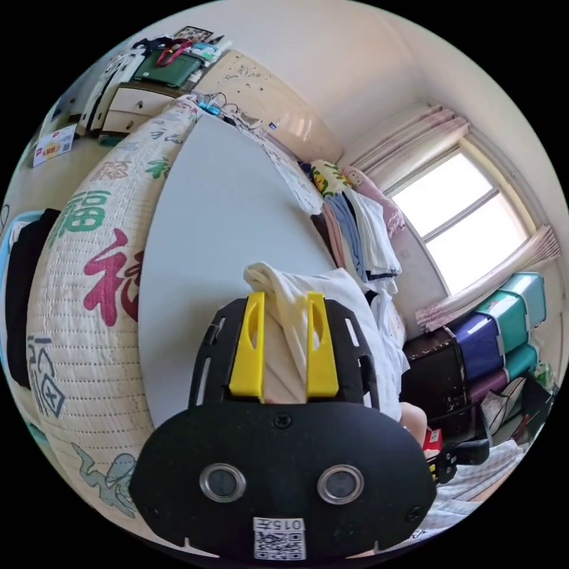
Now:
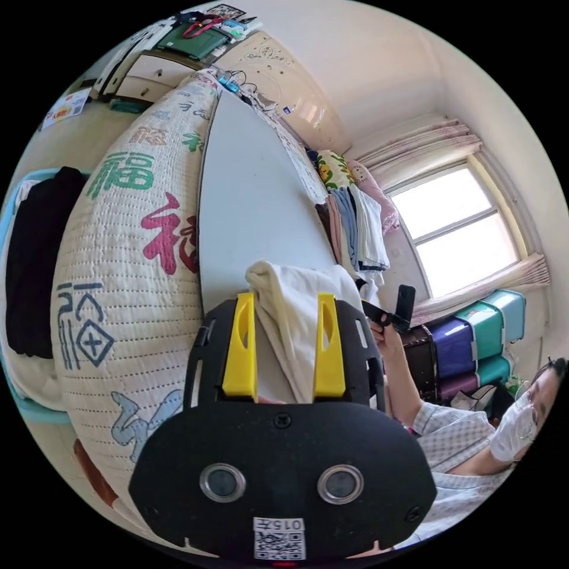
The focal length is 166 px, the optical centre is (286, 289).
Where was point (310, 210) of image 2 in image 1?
[304, 221]
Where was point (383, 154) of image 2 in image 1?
[376, 155]
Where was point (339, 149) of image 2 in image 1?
[332, 157]
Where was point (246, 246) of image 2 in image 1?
[206, 278]
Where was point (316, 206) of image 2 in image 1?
[312, 217]
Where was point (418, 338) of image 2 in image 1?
[442, 342]
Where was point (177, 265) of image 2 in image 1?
[118, 314]
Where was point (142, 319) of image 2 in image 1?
[84, 378]
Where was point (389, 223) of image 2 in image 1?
[394, 224]
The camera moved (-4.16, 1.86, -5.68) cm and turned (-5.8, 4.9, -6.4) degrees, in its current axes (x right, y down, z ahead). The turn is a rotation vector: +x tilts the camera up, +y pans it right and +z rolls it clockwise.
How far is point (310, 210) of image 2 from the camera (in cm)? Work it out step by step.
Match in image 1: (304, 221)
Lens distortion: too large to triangulate
Depth by eye ≈ 51.2 cm
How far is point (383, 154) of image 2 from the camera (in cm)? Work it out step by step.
Match in image 1: (376, 155)
Lens distortion: too large to triangulate
Depth by eye ≈ 130.9 cm
